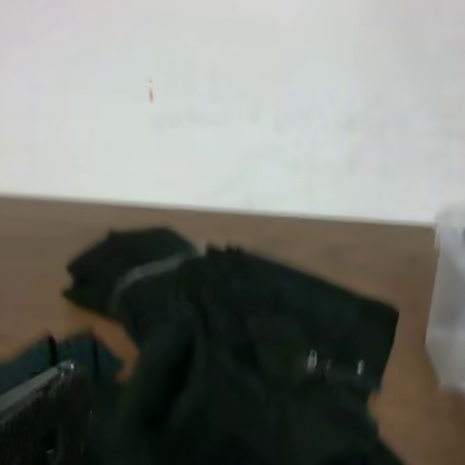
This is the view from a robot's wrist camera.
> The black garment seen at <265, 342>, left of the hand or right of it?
Left
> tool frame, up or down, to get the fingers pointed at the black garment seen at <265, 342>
Down
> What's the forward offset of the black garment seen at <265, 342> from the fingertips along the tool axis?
Roughly 7.3 inches
